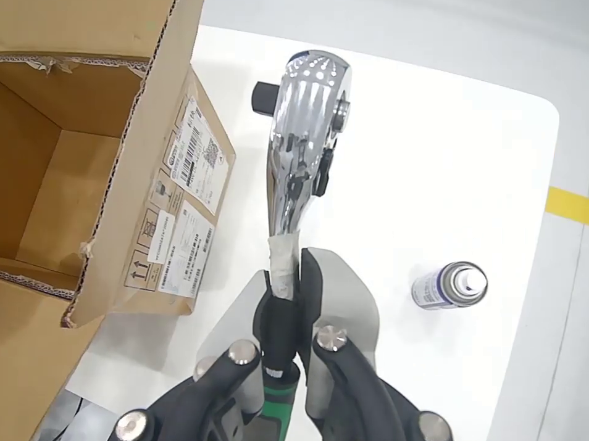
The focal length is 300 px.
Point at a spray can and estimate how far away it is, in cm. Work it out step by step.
Position in the image: (449, 286)
Opposite edges: (447, 264), (451, 308)
Apparent size = sqrt((451 - 447)**2 + (308 - 264)**2) = 44 px
Actual size ~ 4.4 cm
Depth = focal length * actual size / apparent size = 300 * 4.4 / 44 = 30.0 cm
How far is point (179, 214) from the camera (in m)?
0.308
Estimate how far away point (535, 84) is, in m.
1.048
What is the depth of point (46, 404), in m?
0.203
